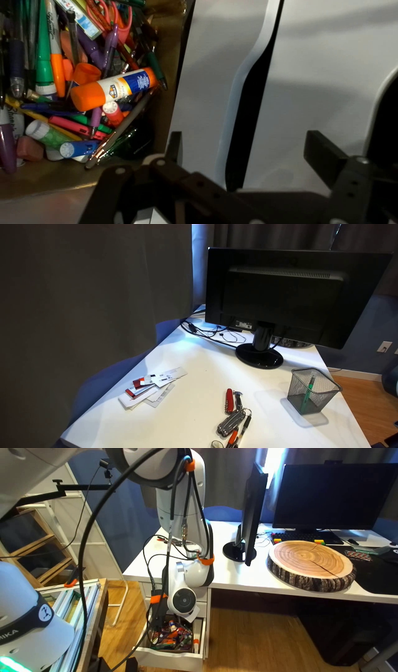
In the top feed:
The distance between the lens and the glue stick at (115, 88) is 25.8 cm.
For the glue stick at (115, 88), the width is 2.7 cm.
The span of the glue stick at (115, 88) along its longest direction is 10.1 cm.
